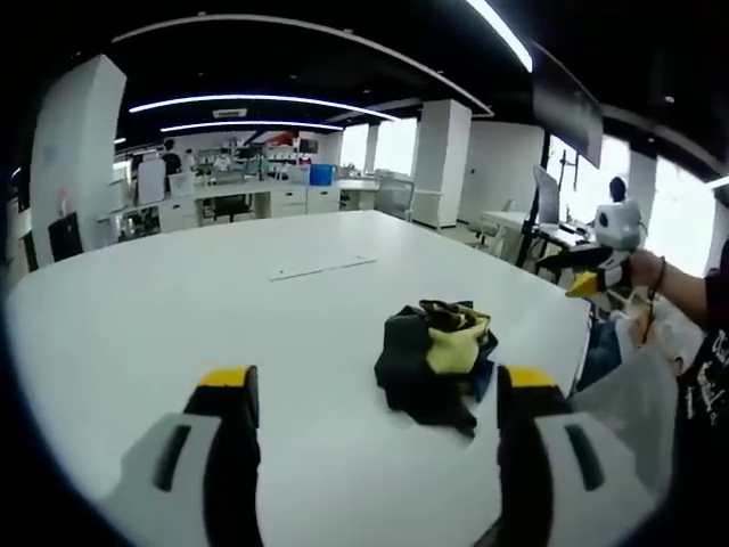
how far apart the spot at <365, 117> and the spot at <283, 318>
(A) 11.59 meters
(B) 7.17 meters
B
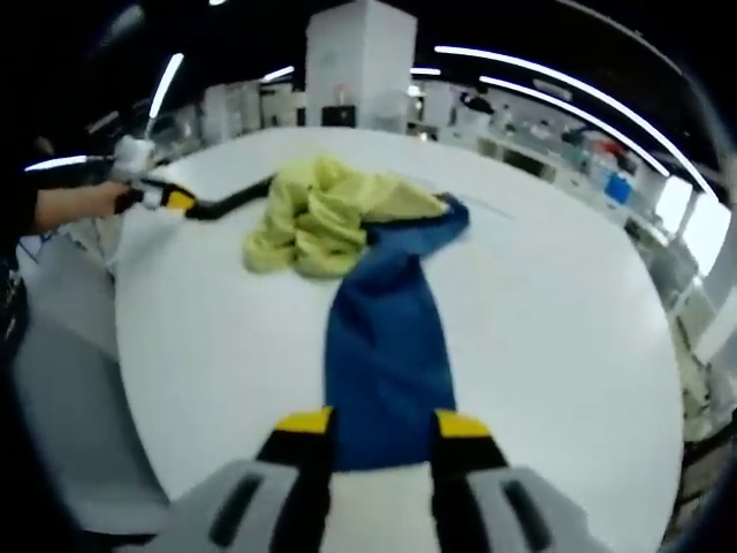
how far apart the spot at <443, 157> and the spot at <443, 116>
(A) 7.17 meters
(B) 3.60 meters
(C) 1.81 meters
C
